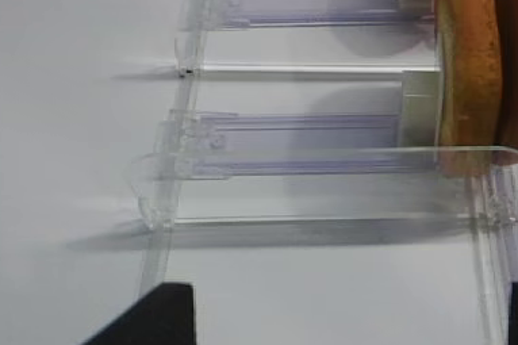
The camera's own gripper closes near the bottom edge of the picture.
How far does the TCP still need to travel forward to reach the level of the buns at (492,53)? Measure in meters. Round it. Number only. 0.16
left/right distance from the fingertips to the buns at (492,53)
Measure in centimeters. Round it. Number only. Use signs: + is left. -6
